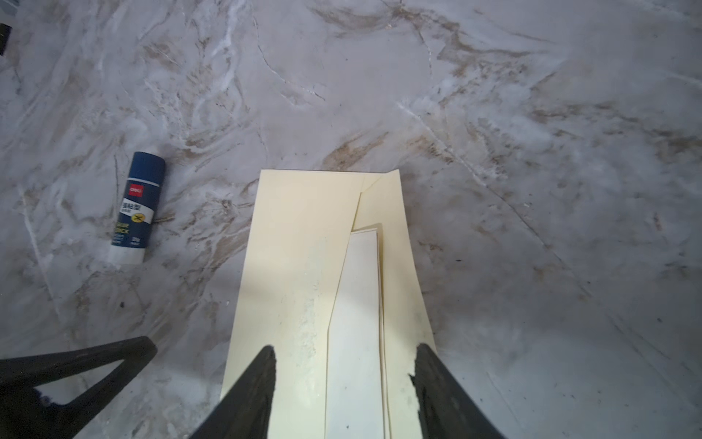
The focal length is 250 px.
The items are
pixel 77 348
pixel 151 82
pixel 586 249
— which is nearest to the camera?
pixel 586 249

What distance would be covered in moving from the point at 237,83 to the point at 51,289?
0.968 ft

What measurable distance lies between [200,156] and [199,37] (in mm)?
135

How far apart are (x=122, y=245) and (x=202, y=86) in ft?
0.541

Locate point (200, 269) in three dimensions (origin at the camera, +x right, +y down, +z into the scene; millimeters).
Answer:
(-128, 43, 219)

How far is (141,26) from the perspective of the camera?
1.016ft

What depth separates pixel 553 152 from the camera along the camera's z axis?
157 mm

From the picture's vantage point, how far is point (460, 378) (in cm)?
15.0

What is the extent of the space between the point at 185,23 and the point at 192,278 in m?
0.274

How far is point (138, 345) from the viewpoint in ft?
0.505

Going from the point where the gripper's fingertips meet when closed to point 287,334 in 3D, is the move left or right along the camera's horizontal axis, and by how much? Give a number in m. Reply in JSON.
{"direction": "left", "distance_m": 0.042}

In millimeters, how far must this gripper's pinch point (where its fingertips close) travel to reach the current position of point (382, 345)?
80

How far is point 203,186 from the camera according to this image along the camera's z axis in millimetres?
235

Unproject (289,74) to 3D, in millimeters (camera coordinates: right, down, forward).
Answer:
(-52, -123, 229)

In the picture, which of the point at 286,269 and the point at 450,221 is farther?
the point at 286,269

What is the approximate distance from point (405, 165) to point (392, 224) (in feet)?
0.141

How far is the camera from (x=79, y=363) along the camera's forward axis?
0.449 feet

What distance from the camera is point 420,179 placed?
178mm

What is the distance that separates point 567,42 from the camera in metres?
0.166

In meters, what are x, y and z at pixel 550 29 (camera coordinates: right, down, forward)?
(0.142, -0.121, 0.170)

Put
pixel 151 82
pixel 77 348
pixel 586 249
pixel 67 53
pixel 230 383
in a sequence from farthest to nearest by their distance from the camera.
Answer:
pixel 67 53
pixel 151 82
pixel 77 348
pixel 230 383
pixel 586 249

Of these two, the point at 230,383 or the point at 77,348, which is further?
the point at 77,348

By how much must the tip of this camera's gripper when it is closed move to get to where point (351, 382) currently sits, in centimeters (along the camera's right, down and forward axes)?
(0.5, 5.4, 7.1)

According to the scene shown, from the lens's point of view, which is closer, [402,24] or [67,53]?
[402,24]

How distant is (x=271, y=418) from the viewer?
0.177 meters

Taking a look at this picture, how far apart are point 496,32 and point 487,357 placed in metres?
0.209

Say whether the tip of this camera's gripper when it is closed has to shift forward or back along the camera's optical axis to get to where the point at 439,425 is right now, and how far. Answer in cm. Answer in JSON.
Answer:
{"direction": "back", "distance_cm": 2.1}
